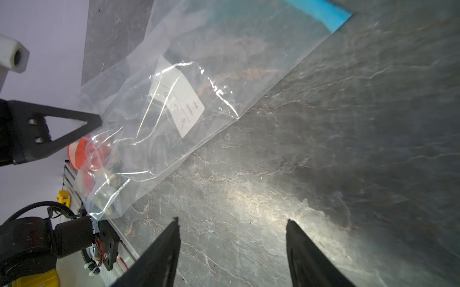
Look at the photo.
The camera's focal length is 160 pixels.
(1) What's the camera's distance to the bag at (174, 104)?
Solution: Roughly 23.4 cm.
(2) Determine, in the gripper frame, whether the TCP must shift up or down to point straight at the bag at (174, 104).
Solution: Go up.
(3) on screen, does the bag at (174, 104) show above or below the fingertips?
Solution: In the frame, the bag at (174, 104) is above the fingertips.
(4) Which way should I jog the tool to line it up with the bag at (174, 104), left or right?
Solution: From what I can see, left.
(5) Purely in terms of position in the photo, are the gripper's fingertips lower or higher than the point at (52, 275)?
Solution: The gripper's fingertips are higher in the photo.
